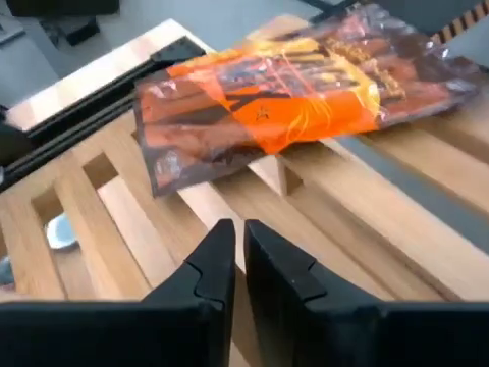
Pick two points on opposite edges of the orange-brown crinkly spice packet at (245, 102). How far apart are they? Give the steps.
Real size: about 12.9 cm
Edge pixels: (137, 135), (442, 43)
Apparent size = sqrt((442 - 137)^2 + (135 - 43)^2) = 319 px
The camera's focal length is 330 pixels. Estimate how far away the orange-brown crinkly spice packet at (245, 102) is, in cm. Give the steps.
Distance from the camera = focal length * real size / apparent size = 330 * 12.9 / 319 = 13.3 cm
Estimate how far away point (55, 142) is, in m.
0.417
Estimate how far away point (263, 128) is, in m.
0.116
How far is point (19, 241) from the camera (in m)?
0.134
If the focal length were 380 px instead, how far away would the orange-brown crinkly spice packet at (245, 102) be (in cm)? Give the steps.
Distance from the camera = focal length * real size / apparent size = 380 * 12.9 / 319 = 15.4 cm
